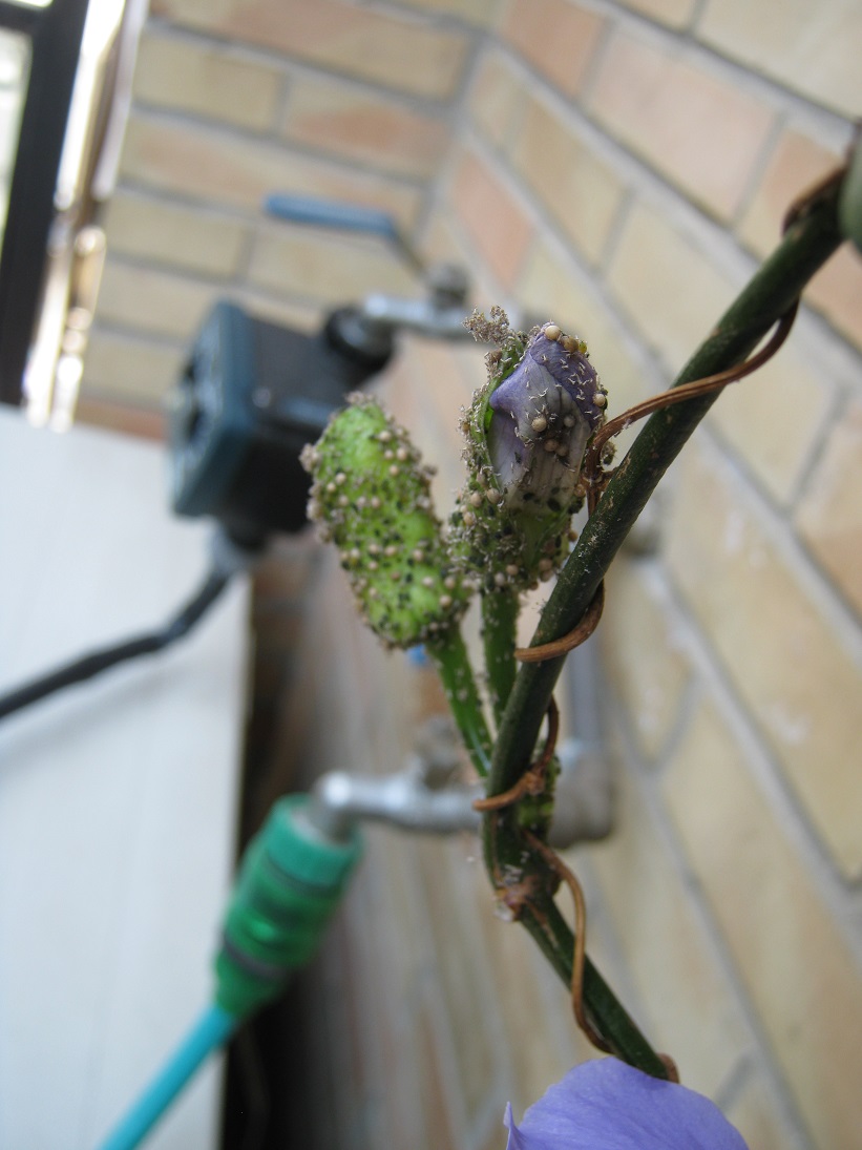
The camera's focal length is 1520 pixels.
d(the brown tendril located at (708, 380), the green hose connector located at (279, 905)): 297 mm
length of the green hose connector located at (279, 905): 61 mm
